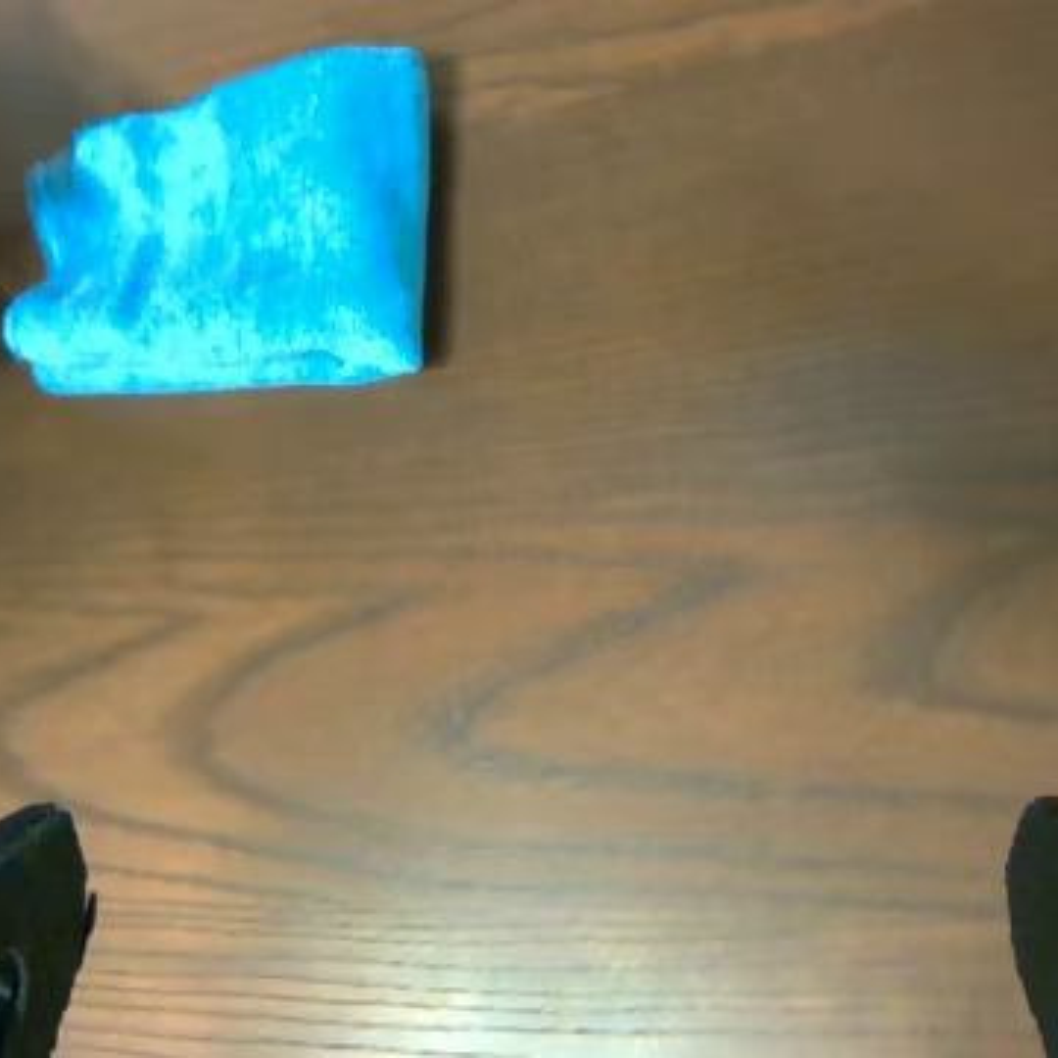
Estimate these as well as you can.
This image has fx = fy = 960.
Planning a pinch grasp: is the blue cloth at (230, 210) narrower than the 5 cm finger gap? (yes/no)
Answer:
No.
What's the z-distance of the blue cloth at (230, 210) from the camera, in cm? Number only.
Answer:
33.6
